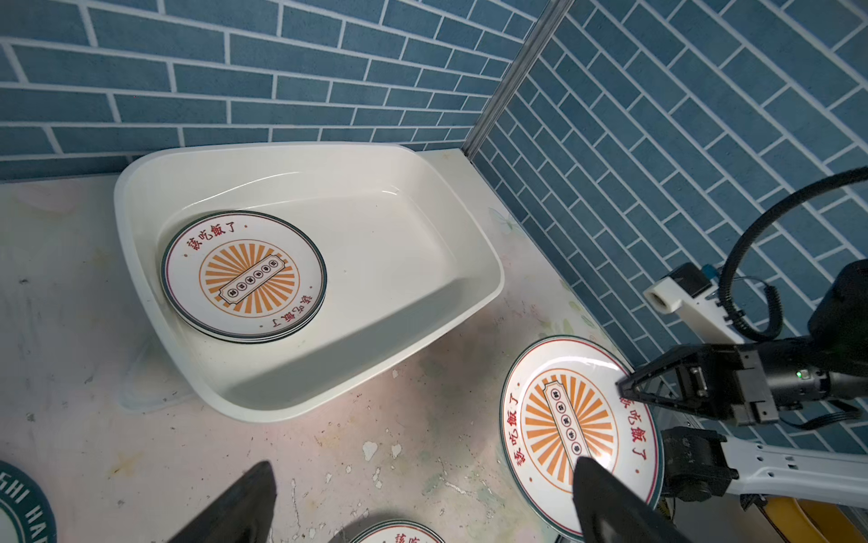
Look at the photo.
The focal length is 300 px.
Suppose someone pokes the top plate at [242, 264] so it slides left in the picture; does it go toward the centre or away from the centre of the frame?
away from the centre
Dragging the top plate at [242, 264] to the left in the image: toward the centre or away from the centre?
away from the centre
